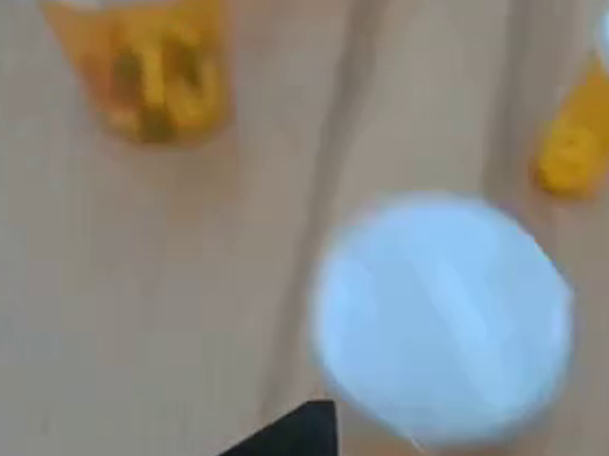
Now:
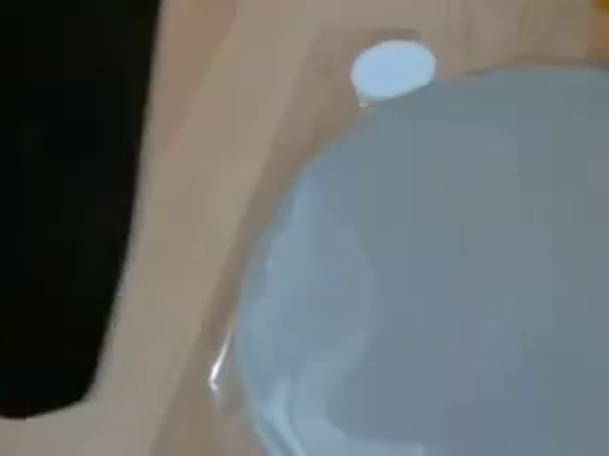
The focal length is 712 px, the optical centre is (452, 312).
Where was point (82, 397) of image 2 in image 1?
moved
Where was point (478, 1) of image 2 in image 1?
out of view
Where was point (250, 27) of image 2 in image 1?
out of view
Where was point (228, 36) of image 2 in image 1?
out of view
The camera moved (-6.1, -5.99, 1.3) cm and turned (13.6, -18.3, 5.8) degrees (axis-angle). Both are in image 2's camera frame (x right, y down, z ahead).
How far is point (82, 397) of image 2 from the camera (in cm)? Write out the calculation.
In image 1: it moved, so can't triangulate
Estimated depth: about 6.2 cm
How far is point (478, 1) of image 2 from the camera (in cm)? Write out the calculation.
In image 1: out of view, so can't triangulate
Estimated depth: about 32.6 cm
